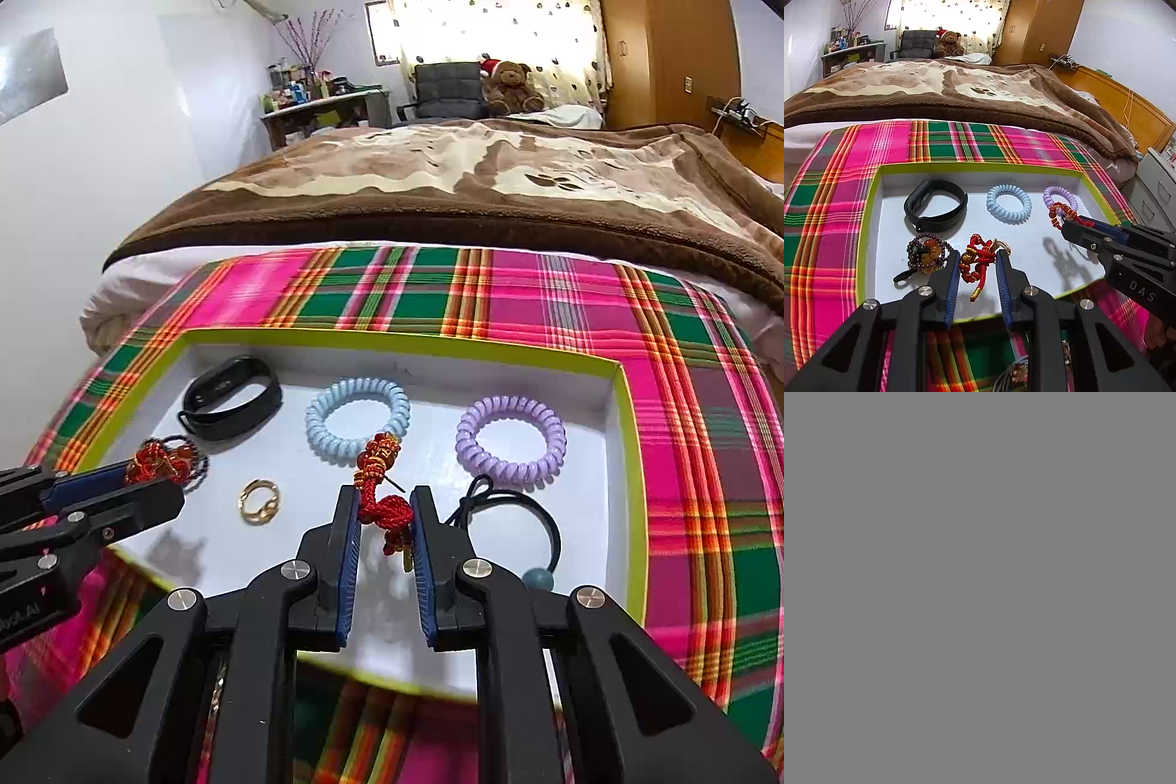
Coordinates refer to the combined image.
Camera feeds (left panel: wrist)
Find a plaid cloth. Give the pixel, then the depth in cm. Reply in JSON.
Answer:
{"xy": [686, 362], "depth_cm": 19.0}

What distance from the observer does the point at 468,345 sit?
0.183 metres

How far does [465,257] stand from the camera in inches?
11.91

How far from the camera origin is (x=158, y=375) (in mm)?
218

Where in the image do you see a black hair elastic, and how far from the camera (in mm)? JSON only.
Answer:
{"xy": [511, 525], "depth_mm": 145}

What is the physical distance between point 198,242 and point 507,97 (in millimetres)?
2129

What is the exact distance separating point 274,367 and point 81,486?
0.455ft

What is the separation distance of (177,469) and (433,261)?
25.3cm

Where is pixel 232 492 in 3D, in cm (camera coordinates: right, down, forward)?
(-8.2, 5.1, 17.4)

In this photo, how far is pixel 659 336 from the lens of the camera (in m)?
0.207

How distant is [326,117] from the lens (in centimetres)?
193.8

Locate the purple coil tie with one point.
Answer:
(511,444)

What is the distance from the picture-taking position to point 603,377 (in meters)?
0.163

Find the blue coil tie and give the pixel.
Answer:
(357, 420)

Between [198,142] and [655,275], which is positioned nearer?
[655,275]

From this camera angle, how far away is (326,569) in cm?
7.9

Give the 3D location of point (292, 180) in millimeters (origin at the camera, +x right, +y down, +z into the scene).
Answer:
(-225, -491, 738)

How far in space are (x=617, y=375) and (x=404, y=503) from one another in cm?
12.2

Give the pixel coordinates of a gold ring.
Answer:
(259, 502)

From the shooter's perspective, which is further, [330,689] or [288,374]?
[288,374]

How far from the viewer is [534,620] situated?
0.198 feet

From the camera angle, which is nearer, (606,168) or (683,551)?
(683,551)
